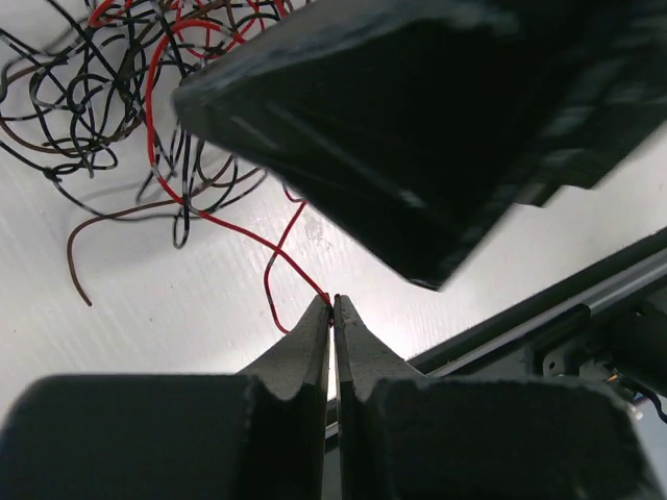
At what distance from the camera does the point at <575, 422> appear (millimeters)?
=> Roughly 31 mm.
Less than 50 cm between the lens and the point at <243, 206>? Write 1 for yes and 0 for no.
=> 1
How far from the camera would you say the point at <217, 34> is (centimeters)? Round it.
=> It's roughly 18 cm from the lens.
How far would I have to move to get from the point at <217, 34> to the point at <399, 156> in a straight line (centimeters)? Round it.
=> It comes to 14 cm.
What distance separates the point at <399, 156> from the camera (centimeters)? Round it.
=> Somewhere near 8 cm.
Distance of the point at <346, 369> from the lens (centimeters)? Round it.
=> I'd say 8 cm.
